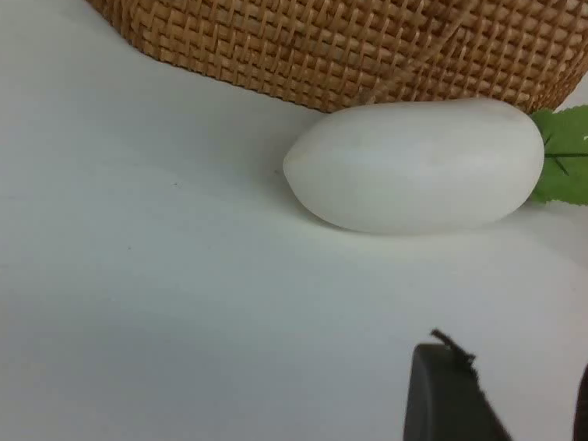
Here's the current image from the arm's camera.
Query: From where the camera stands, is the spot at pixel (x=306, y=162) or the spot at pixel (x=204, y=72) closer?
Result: The spot at pixel (x=306, y=162)
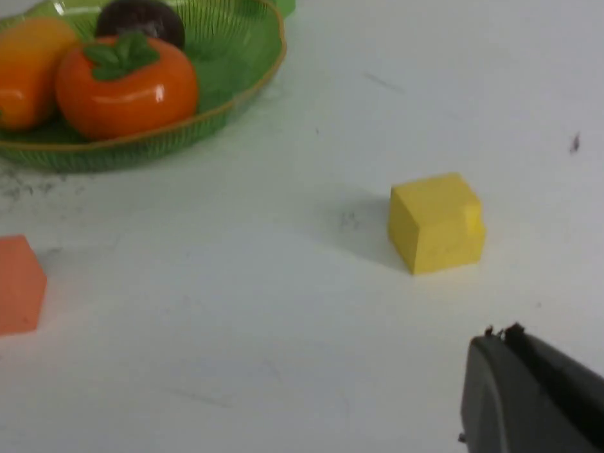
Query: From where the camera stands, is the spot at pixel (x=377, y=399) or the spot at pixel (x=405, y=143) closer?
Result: The spot at pixel (x=377, y=399)
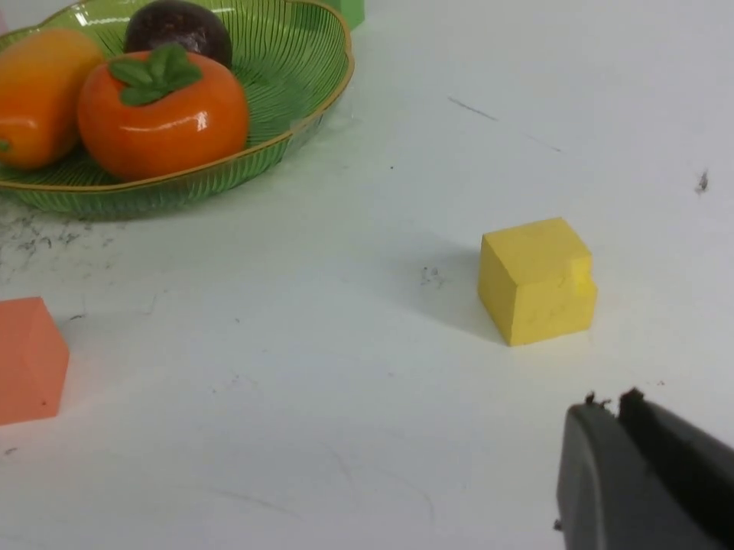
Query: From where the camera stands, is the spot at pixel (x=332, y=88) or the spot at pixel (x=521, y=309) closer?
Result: The spot at pixel (x=521, y=309)
